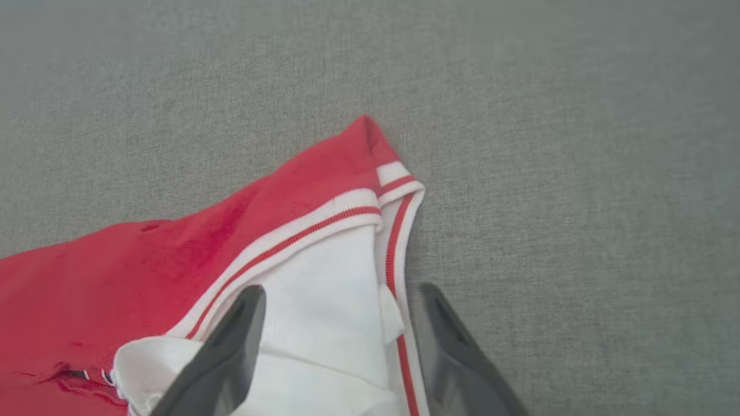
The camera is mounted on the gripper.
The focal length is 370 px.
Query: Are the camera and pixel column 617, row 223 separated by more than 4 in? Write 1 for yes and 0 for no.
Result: 1
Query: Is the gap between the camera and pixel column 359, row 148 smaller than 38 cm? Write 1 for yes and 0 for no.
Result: 1
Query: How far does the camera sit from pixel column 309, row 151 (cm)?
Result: 16.7 cm.
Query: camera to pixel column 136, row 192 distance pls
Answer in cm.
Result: 20.5 cm.
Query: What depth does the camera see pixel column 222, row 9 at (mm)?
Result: 232 mm.
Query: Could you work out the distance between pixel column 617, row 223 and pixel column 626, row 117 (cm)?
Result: 4.3 cm.
